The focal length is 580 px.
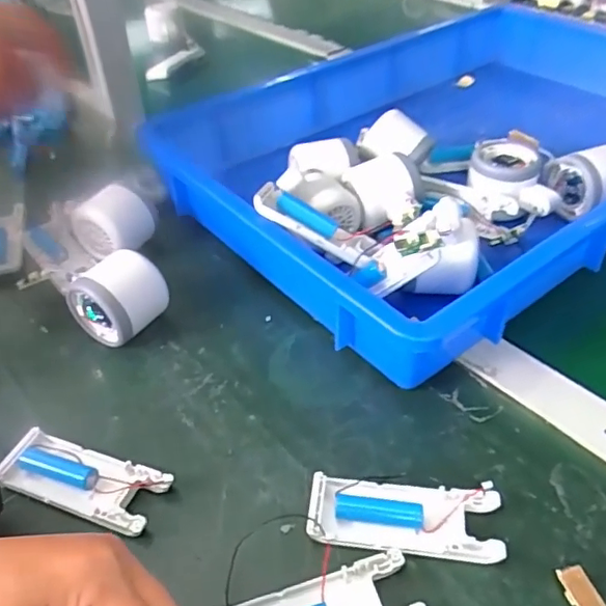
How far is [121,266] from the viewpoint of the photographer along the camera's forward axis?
0.422m

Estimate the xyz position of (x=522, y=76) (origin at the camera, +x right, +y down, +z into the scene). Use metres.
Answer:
(0.273, -0.282, 0.731)

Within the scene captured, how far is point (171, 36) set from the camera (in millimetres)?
886

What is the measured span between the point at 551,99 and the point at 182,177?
0.490 m

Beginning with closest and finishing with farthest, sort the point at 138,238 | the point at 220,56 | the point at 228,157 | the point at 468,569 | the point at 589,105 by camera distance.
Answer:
the point at 468,569 < the point at 138,238 < the point at 228,157 < the point at 589,105 < the point at 220,56

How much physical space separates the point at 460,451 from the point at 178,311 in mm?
237

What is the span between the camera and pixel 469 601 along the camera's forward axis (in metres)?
0.301

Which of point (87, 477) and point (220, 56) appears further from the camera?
point (220, 56)

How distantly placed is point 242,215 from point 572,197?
0.297m

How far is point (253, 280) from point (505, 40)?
49.5 centimetres

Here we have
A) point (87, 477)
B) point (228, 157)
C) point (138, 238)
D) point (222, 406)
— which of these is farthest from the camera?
point (228, 157)

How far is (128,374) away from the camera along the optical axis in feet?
1.394

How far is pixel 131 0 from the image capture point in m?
1.182

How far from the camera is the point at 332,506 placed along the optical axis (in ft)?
1.107

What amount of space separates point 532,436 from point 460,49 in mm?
536

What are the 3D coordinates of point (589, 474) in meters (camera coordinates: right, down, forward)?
(0.173, 0.103, 0.350)

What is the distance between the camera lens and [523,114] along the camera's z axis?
28.22 inches

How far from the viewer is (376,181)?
1.671 feet

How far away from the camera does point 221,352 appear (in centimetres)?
43.5

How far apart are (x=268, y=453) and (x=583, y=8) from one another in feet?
3.049

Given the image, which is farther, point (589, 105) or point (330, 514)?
point (589, 105)

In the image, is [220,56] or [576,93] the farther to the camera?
[220,56]

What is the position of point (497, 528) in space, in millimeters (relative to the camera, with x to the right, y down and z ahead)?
(110, 128, 329)
